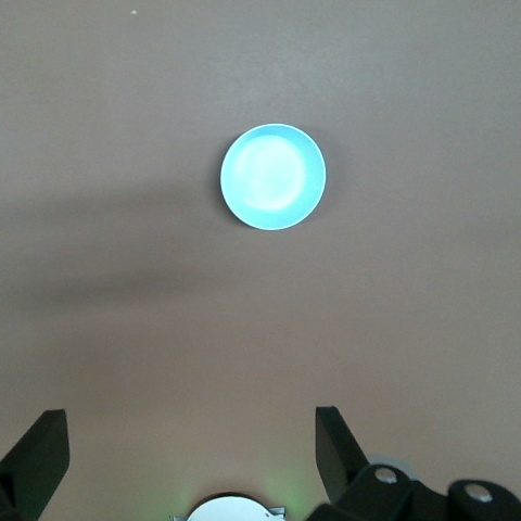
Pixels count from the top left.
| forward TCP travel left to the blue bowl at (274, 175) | 36.2cm |
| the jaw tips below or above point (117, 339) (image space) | below |
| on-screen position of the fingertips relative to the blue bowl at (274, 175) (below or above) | below |
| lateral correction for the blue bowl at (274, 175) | right |
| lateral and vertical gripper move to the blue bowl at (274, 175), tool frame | right: 8.0cm, up: 12.4cm |
